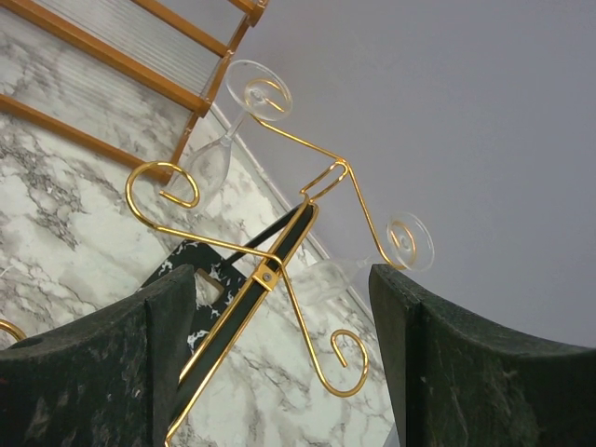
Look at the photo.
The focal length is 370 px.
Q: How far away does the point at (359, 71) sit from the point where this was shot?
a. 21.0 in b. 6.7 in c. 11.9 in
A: a
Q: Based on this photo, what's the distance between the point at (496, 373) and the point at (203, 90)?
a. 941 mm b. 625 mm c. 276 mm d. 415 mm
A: b
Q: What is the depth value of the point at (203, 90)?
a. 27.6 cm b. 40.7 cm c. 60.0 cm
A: c
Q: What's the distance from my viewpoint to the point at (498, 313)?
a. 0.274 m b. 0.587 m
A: b
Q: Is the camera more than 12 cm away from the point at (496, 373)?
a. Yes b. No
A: b
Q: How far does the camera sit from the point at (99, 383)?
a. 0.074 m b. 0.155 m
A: a
